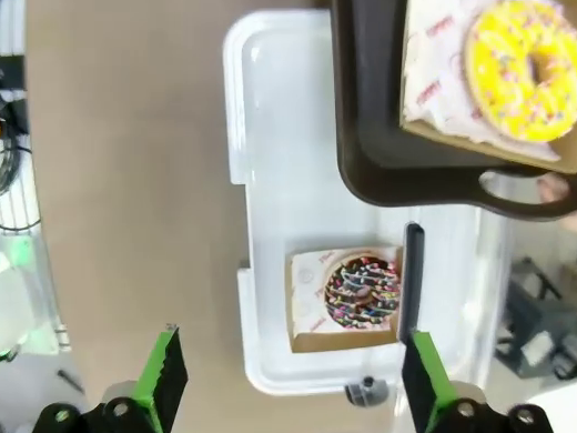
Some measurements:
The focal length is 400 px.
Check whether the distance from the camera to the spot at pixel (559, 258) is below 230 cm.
Yes.
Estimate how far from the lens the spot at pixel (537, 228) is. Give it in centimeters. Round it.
153 cm.
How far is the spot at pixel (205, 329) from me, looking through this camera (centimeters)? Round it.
49 cm.
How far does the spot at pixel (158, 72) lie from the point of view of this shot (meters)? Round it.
0.41 m.
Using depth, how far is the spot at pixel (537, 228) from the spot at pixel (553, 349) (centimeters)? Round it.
57 cm.
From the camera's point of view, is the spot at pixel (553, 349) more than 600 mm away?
Yes.
